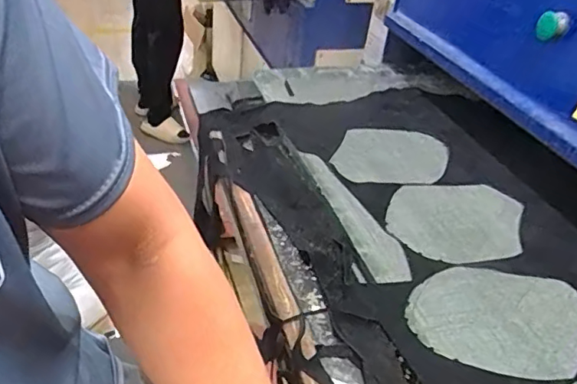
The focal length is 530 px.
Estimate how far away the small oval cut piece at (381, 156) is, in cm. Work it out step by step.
Opposite edges: (332, 155), (449, 159)
Physical size ≈ 20.6 cm
Apparent size = sqrt((449 - 332)^2 + (159 - 155)^2) = 117 px
Distance from the camera = focal length * physical size / apparent size = 530 * 20.6 / 117 = 93.3 cm
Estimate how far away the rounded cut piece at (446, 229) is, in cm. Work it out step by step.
Opposite edges: (385, 221), (521, 221)
Physical size ≈ 20.5 cm
Apparent size = 521 - 385 = 136 px
Distance from the camera = focal length * physical size / apparent size = 530 * 20.5 / 136 = 79.9 cm
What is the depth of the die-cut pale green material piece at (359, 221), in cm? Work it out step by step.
Opposite edges: (314, 154), (389, 283)
Physical size ≈ 23.1 cm
Apparent size = sqrt((389 - 314)^2 + (283 - 154)^2) = 149 px
Distance from the camera = focal length * physical size / apparent size = 530 * 23.1 / 149 = 82.2 cm
